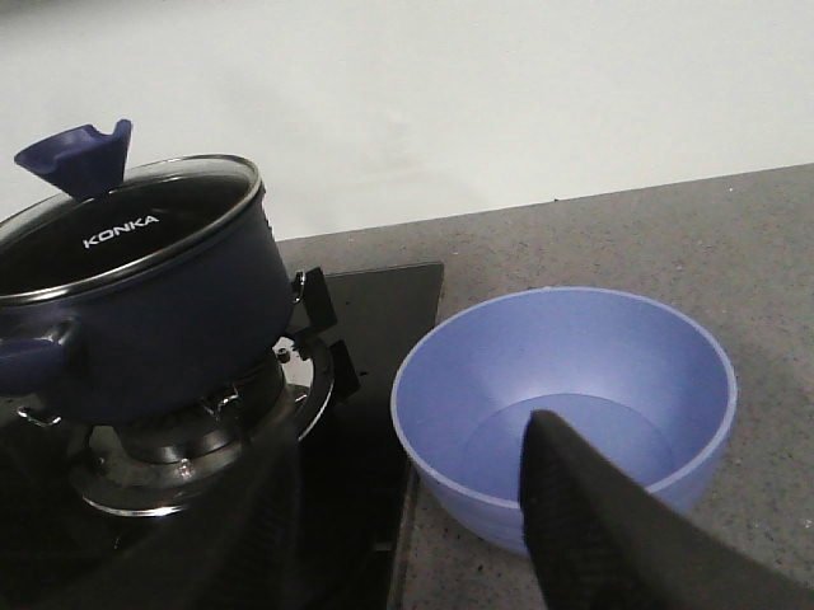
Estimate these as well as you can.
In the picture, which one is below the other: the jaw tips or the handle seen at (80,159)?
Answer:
the jaw tips
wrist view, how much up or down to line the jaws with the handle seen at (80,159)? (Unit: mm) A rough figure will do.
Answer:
19 millimetres up
